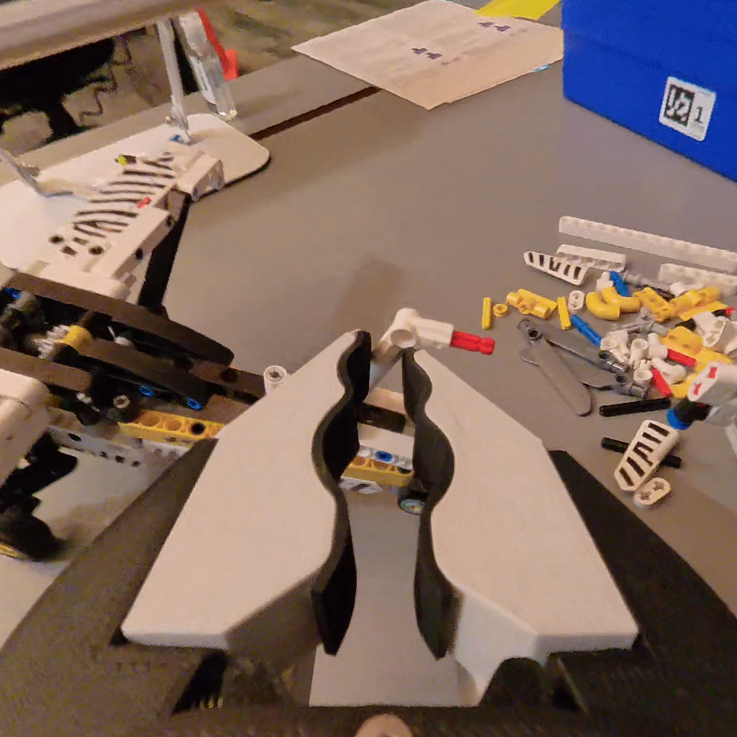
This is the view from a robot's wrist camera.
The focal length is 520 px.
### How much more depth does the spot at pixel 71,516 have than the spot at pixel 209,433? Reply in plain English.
Measured from the camera, the spot at pixel 71,516 sits behind the spot at pixel 209,433 by 73 mm.

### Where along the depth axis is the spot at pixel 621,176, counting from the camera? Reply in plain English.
In camera coordinates, the spot at pixel 621,176 has a depth of 363 mm.

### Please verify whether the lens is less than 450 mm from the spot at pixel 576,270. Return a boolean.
True

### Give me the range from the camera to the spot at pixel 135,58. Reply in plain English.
The estimated depth of the spot at pixel 135,58 from the camera is 3162 mm.

